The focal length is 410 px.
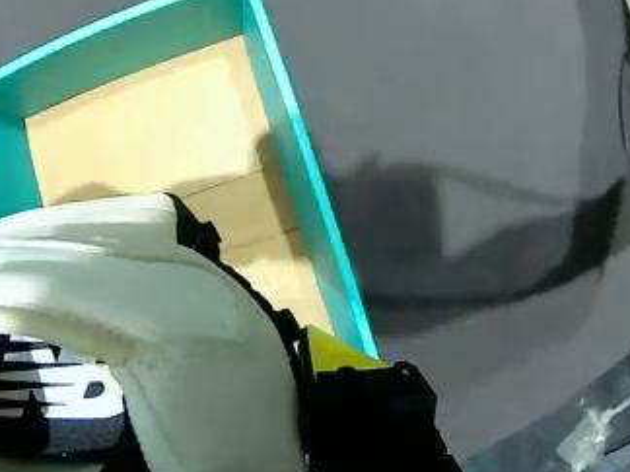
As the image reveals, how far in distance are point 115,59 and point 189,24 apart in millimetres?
78

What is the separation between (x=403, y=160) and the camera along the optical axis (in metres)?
0.44

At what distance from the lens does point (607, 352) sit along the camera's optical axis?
21.51 inches

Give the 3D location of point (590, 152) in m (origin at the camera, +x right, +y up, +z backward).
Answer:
(0.389, 0.103, -0.477)

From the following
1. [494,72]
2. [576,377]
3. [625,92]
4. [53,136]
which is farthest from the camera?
[576,377]

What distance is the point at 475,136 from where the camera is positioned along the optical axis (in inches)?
17.57

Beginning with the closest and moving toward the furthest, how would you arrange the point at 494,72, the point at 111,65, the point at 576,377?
the point at 111,65, the point at 494,72, the point at 576,377

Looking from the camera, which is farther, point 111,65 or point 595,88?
point 595,88

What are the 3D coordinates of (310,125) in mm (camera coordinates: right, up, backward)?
(-5, 115, -418)

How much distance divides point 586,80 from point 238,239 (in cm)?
51.4

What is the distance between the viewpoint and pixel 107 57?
307mm

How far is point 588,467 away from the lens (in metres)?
1.70

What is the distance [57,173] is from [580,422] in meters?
2.26

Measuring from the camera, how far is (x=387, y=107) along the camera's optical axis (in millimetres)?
426

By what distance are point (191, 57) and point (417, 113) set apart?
0.25 m

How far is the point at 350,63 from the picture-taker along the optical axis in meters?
0.41

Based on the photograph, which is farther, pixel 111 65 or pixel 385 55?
pixel 385 55

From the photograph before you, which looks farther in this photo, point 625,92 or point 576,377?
point 576,377

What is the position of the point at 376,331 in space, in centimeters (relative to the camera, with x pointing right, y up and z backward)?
(7.1, -11.1, -46.7)

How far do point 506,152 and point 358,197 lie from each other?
0.20 m

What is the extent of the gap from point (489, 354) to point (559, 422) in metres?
1.60

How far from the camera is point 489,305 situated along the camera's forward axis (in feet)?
1.59

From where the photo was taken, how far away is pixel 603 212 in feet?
1.63
